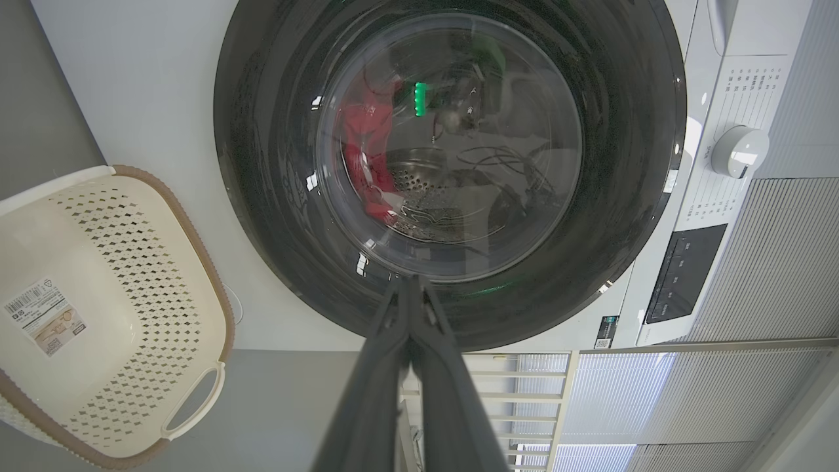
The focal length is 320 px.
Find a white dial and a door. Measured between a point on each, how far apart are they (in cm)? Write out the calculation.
White dial: at (739, 151), depth ≈ 29.7 cm
Door: at (261, 164), depth ≈ 32.0 cm
Difference in the image plane ≈ 46.7 cm
Depth difference = 32.0 − 29.7 = 2.3 cm
Straight-line distance = √(difference in the image plane² + depth difference²) = √(46.7² + 2.3²) = 46.8 cm
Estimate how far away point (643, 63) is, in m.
0.249
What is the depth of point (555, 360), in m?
1.338
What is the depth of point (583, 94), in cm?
28.9
